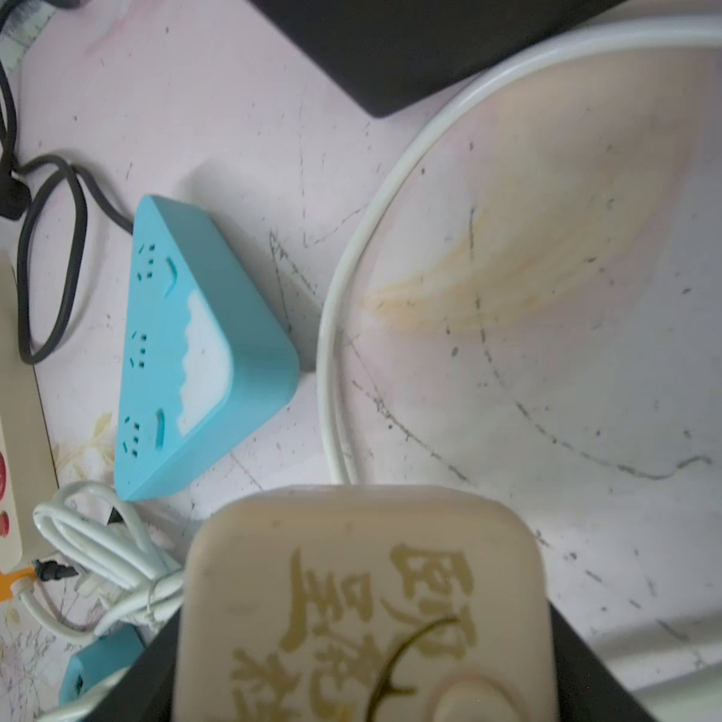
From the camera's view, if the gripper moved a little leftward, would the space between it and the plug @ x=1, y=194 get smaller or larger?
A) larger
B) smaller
B)
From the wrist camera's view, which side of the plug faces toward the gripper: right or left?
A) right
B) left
A)
